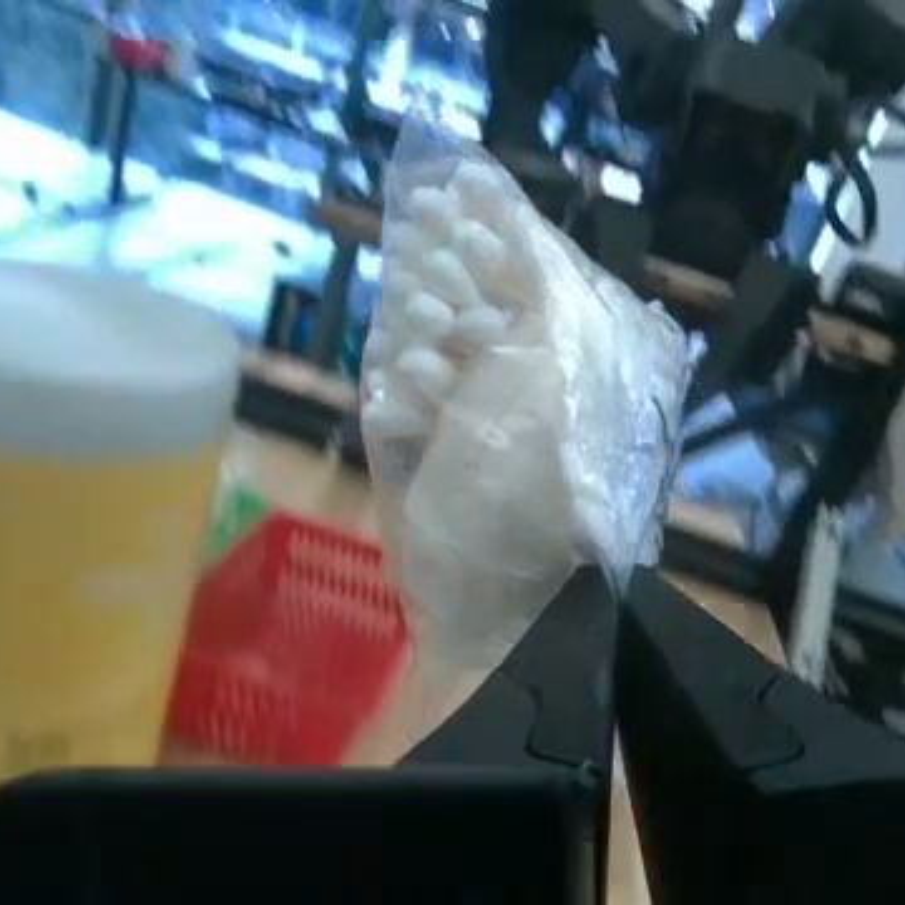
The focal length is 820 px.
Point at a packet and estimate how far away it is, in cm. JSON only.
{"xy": [493, 378], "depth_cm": 11.2}
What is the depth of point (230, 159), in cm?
411.9
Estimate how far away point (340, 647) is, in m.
0.49
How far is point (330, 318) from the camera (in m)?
2.17
